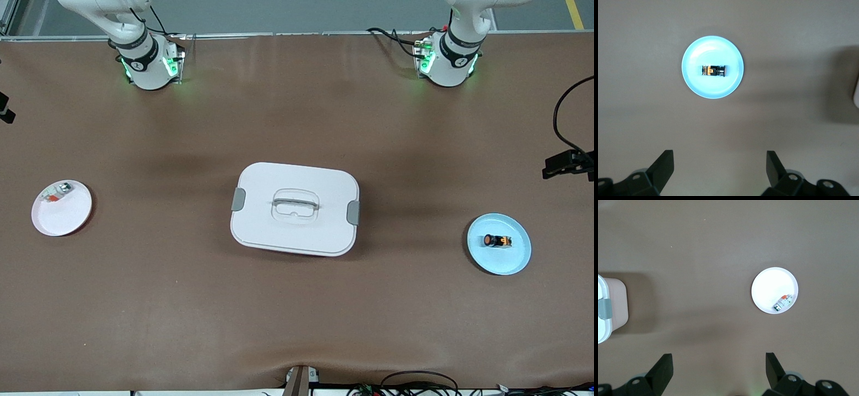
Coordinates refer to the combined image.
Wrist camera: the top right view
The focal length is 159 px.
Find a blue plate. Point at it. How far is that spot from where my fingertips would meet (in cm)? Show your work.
Where the fingertips would meet: pixel (719, 159), depth ≈ 16.4 cm
Blue plate: pixel (696, 81), depth ≈ 49.5 cm
Ahead = object depth − fingertip depth = 49.5 − 16.4 = 33.1 cm
Right of the fingertips ≈ -9.5 cm
Down from the fingertips ≈ -11.8 cm
Distance = √(ahead² + right² + down²) = √(33.1² + (-9.5)² + (-11.8)²) = 36.4 cm
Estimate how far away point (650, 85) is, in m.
0.502
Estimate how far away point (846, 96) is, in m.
0.518
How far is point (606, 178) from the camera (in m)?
0.102
